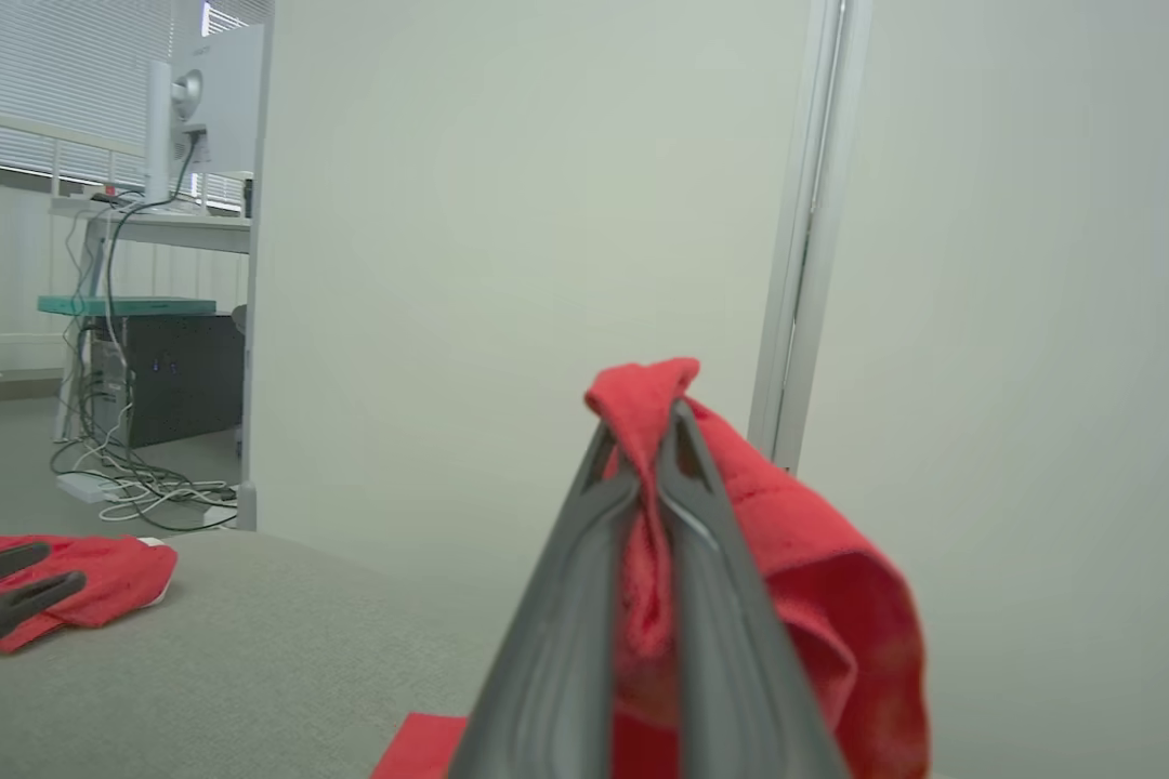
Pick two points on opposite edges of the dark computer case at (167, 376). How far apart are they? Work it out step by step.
True span ≈ 44.7 cm
Opposite edges: (167, 315), (167, 440)
Apparent span = 440 − 315 = 125 px
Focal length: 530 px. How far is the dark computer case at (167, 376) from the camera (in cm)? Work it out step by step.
Depth = focal length × true span ÷ apparent span = 530 × 44.7 ÷ 125 = 189.5 cm
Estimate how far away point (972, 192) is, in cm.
56.9
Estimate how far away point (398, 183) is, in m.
0.862
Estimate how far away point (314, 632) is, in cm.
44.5
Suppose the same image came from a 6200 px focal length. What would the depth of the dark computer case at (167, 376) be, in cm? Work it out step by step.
Depth = focal length × true span ÷ apparent span = 6200 × 44.7 ÷ 125 = 2217.1 cm
